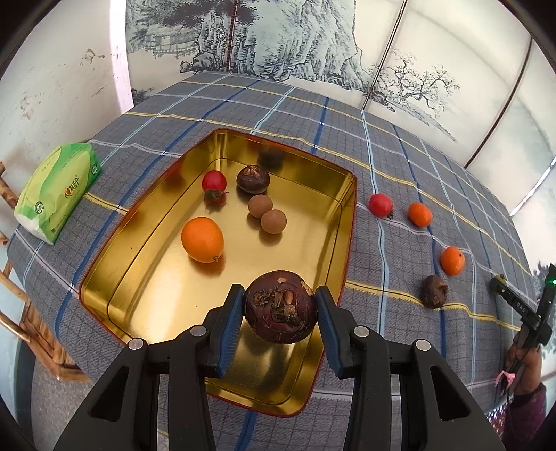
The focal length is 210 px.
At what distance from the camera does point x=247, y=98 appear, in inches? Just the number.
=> 15.8
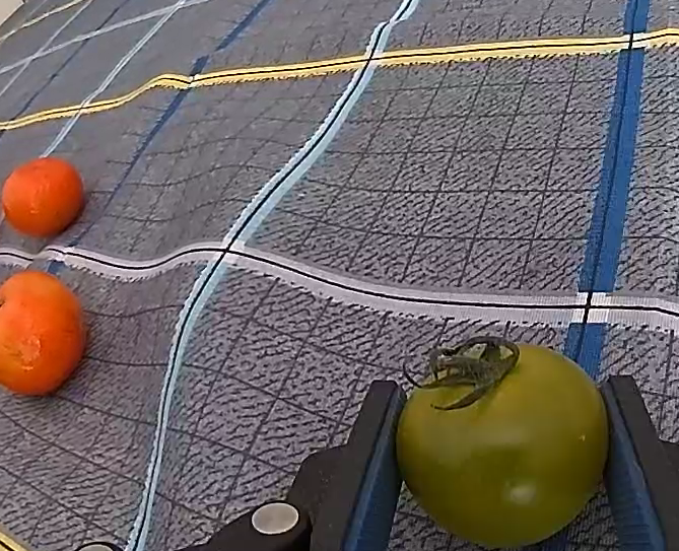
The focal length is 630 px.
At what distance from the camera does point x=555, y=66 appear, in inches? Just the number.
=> 7.7
